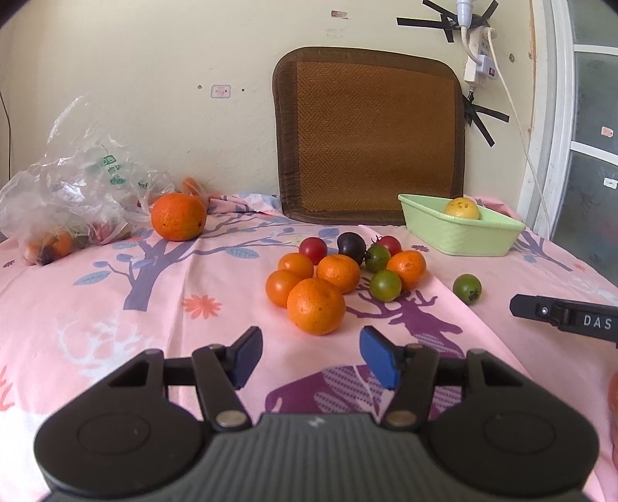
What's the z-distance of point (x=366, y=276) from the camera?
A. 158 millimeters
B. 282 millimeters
B.

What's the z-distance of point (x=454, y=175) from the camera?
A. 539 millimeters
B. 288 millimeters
A.

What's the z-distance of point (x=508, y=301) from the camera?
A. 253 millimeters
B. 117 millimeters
A.

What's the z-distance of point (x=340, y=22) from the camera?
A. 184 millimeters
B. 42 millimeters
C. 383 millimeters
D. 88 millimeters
C.

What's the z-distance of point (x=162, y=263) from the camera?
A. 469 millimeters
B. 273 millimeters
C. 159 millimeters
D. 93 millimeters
B.

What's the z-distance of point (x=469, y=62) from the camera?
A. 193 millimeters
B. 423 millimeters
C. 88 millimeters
B.

